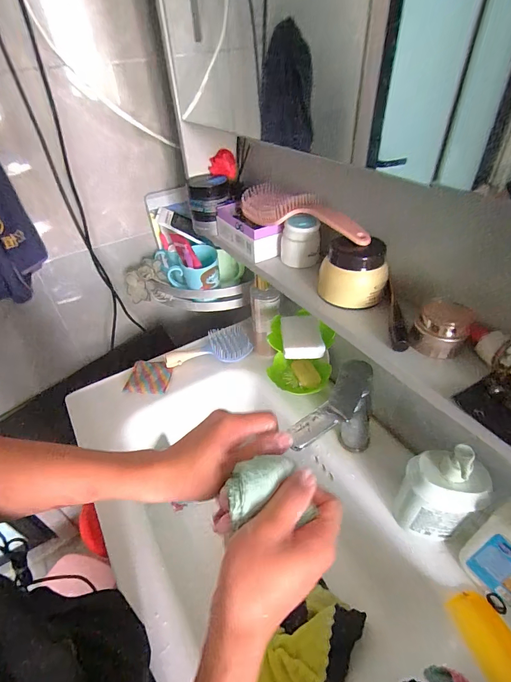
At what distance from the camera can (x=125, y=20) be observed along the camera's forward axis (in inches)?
27.16

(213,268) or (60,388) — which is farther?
(60,388)

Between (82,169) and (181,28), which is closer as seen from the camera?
(181,28)

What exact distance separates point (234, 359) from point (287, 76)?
65.9 centimetres

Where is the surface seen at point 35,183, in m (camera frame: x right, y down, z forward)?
(-0.404, -0.288, 0.624)

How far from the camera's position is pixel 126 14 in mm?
673

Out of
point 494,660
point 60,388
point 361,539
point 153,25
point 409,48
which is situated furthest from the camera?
point 409,48

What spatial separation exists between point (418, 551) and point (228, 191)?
1.944 feet

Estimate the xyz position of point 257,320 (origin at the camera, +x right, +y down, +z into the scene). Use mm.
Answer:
(3, -40, 676)

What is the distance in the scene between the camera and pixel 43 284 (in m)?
0.740

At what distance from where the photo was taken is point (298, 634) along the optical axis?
1.423ft

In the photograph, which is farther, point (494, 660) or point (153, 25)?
point (153, 25)

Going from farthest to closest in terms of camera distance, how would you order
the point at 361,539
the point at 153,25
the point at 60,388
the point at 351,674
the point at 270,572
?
the point at 60,388, the point at 153,25, the point at 361,539, the point at 351,674, the point at 270,572

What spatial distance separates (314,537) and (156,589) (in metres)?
0.307

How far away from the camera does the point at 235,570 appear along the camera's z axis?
0.234 metres

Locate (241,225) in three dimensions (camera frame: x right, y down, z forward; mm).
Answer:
(-22, -176, 526)

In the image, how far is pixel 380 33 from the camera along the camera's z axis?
0.853 m

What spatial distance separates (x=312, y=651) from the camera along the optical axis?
415 millimetres

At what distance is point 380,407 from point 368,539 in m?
0.198

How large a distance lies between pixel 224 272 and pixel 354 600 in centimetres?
63.4

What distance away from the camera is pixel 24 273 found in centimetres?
64.5

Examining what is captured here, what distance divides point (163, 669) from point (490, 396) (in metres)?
0.449

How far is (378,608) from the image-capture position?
459 mm
